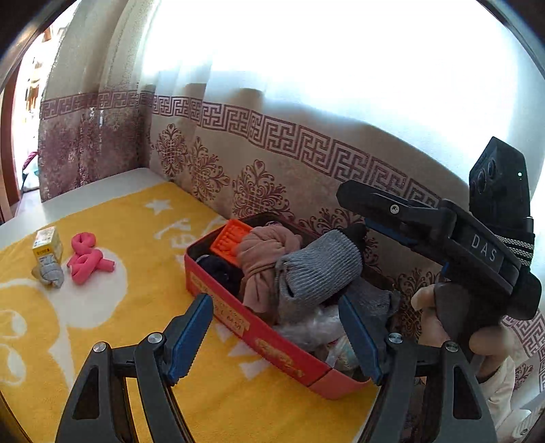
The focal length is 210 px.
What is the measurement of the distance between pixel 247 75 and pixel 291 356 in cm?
38.2

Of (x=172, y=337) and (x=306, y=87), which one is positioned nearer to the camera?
(x=172, y=337)

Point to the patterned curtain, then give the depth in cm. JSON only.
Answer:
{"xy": [272, 163], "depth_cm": 29.2}

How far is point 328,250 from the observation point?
0.614ft

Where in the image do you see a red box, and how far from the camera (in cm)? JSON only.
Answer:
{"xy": [272, 345], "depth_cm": 18.1}

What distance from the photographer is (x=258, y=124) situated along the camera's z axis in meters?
0.270

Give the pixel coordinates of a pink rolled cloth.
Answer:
(87, 258)

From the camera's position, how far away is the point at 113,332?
0.553 feet

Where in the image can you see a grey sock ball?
(49, 272)

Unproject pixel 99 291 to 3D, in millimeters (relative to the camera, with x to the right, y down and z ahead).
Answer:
(-234, 67, 199)

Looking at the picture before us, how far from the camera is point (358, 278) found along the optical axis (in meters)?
0.219

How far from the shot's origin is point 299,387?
0.181 metres

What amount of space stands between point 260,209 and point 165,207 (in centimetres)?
20.4

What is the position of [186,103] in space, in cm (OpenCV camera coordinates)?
(-19.7, -30.2, 36.2)

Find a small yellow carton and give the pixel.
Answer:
(47,244)

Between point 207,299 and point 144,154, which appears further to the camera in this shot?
point 144,154

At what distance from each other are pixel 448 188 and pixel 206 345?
0.327 m

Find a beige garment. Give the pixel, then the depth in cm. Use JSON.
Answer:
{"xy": [262, 258], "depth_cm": 19.6}

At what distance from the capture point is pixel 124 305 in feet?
0.658

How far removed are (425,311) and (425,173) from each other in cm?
15.5

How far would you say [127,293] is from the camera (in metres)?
0.215

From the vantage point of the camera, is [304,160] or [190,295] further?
[304,160]

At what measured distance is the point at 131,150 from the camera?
474mm
